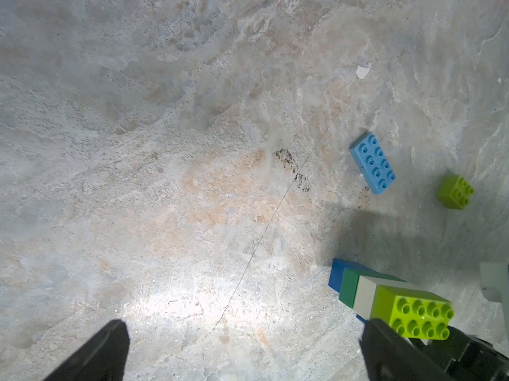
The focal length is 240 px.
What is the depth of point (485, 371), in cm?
18.6
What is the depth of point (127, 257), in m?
0.223
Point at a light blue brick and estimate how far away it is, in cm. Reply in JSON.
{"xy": [366, 149], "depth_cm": 27.9}
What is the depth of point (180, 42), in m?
0.227
